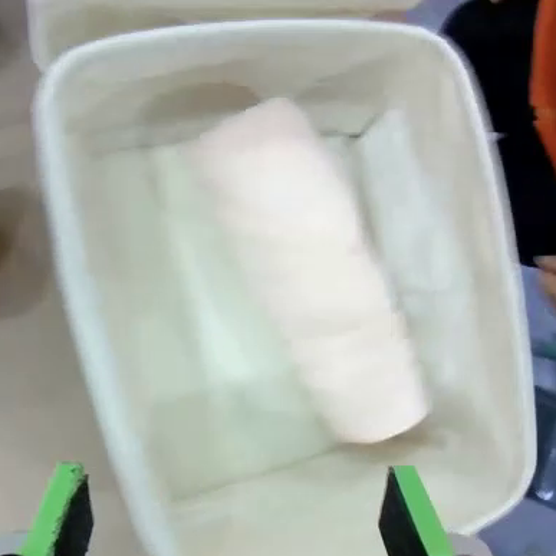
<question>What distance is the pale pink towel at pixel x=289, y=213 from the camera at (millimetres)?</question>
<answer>The pale pink towel at pixel x=289, y=213 sits about 274 millimetres away.</answer>
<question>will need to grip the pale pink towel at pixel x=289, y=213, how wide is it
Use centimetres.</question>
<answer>That'd be about 7.0 centimetres.</answer>
